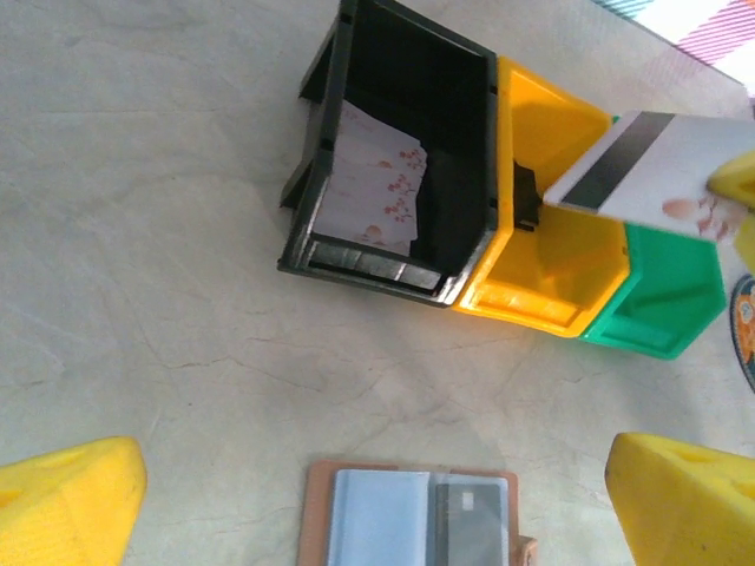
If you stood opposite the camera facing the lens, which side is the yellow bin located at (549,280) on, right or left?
Left
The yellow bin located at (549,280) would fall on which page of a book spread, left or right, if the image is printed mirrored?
Left
